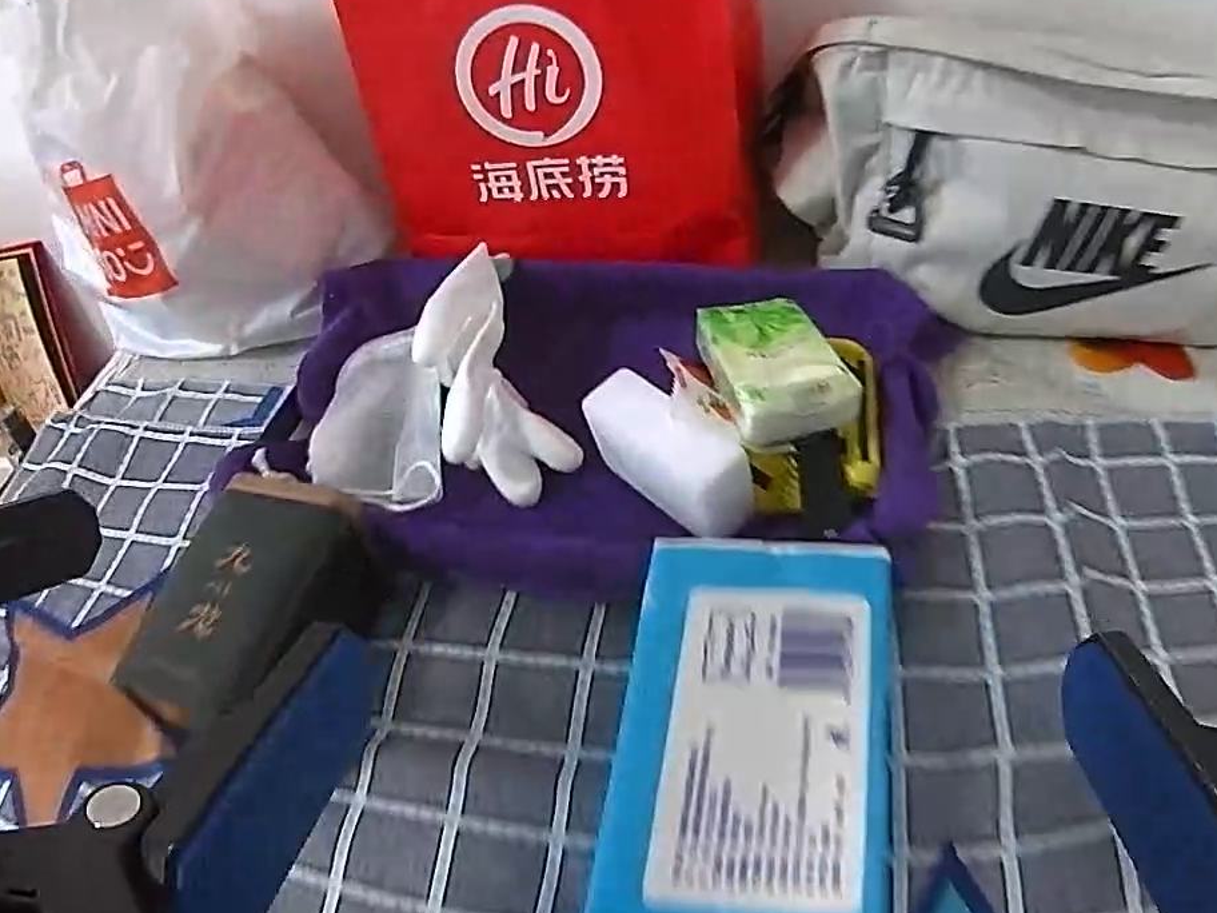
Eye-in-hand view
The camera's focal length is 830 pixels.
Q: In this image, would the grey Nike bag at column 1064, row 186 be right or left of the white sponge block at column 670, row 446?
A: right
Q: is the blue box at column 757, row 760 down or up from the grey Nike bag at column 1064, row 186 in the photo? one word answer
A: down
Q: Horizontal direction for moving the blue box at column 757, row 760 to the dark green tin at column 236, row 613? (left/right)
A: left
Q: From the camera's viewpoint, does the white glove sit closer or farther than the blue box at column 757, row 760?
A: farther
Q: Quick one: in the image, is the dark green tin at column 236, row 613 down or up from the grey Nike bag at column 1064, row 186?
A: down
